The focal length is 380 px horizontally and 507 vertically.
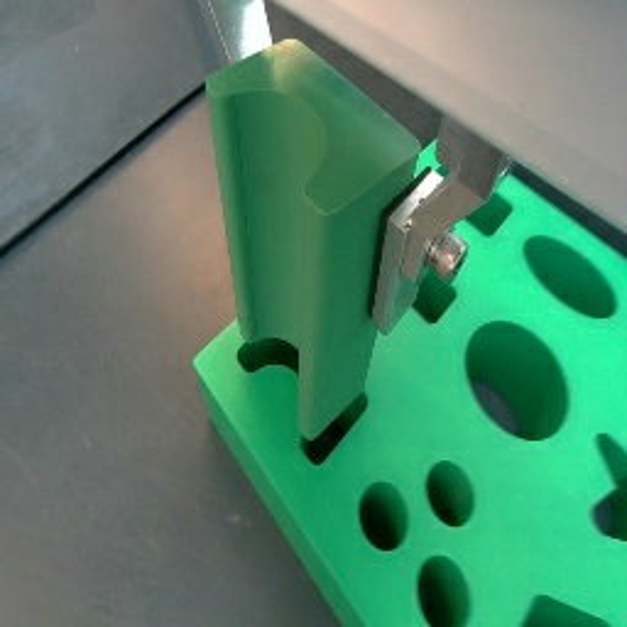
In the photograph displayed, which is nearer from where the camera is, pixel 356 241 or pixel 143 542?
pixel 356 241

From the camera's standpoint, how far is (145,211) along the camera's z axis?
0.311 m

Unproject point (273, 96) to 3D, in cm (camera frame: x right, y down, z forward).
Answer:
(-1.0, -5.1, 12.0)

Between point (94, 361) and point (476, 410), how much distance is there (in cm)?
23.2

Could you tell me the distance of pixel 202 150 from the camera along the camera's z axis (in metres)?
0.348

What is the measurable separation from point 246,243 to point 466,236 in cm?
15.2

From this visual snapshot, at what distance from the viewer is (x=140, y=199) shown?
0.317m

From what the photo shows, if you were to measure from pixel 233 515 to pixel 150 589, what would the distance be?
0.048 m

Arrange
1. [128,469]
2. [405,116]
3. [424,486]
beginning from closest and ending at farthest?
[424,486]
[128,469]
[405,116]

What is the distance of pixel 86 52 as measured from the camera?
325mm

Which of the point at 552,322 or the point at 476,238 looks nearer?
the point at 552,322

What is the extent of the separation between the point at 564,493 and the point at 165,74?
0.395 meters

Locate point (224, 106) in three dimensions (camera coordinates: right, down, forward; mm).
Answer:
(-26, -50, 122)

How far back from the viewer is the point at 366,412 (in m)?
0.186

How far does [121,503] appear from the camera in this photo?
0.211 meters

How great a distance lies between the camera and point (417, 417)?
7.31 inches

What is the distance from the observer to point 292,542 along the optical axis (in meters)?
0.193

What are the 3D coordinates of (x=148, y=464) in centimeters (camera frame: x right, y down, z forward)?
(-9.2, 6.6, 22.1)

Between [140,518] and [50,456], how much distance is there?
0.209ft

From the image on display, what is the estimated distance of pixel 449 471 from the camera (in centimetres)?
18.0

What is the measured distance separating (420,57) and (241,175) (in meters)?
0.081

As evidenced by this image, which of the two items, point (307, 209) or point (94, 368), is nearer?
point (307, 209)

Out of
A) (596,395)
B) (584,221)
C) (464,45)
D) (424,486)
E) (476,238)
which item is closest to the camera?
(464,45)
